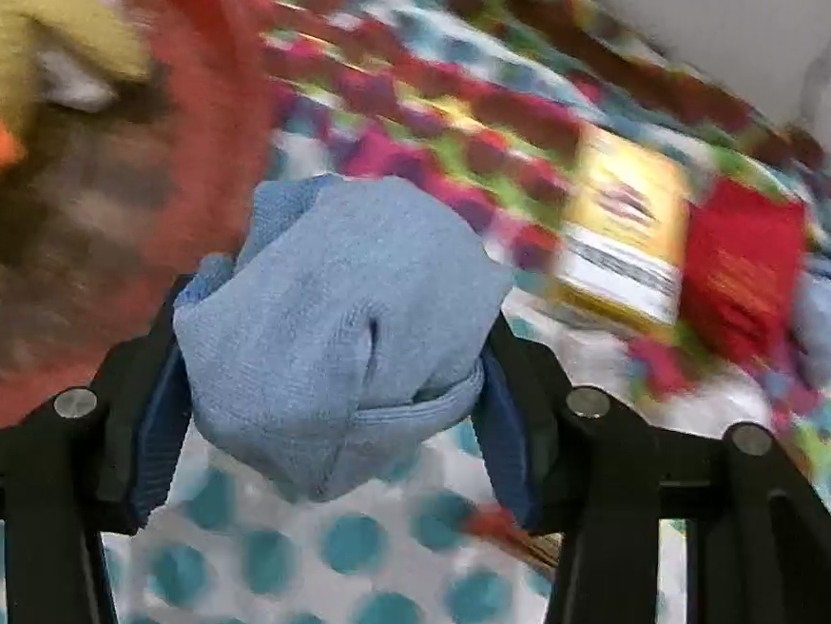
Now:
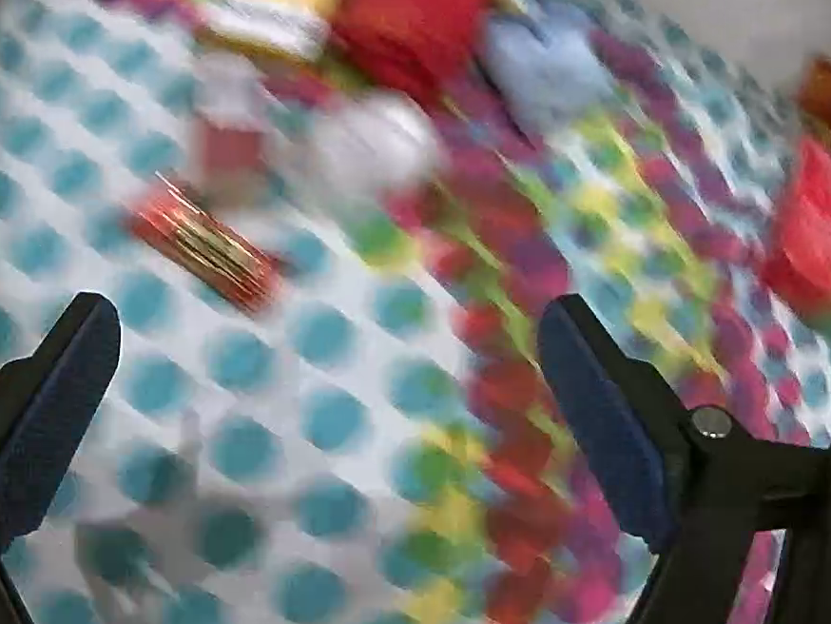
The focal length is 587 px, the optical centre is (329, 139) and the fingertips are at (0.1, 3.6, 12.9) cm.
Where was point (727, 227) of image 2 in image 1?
out of view
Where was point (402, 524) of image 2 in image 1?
out of view
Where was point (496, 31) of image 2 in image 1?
[807, 279]
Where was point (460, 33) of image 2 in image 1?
[786, 286]
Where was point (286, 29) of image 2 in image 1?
[641, 283]
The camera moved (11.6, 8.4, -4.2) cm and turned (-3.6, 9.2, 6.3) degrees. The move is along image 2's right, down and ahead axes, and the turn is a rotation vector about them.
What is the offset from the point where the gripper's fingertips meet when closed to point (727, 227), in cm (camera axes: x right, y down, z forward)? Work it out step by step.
In image 1: out of view, so can't triangulate
Depth by eye ~ 25.5 cm
Right of the camera ~ 21.0 cm
Down from the camera ~ 4.7 cm
Offset = (right, down, depth) - fingertips = (21.0, 4.7, 25.5) - (0.1, 3.6, 12.9) = (20.9, 1.1, 12.6) cm
Is that point where the fingertips would close? no
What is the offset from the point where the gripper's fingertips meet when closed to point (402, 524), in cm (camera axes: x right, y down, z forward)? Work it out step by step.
In image 1: out of view, so can't triangulate
Depth by eye ~ 17.9 cm
Right of the camera ~ 2.7 cm
Down from the camera ~ 14.0 cm
Offset = (right, down, depth) - fingertips = (2.7, 14.0, 17.9) - (0.1, 3.6, 12.9) = (2.6, 10.4, 5.0) cm
Is that point where the fingertips would close? no
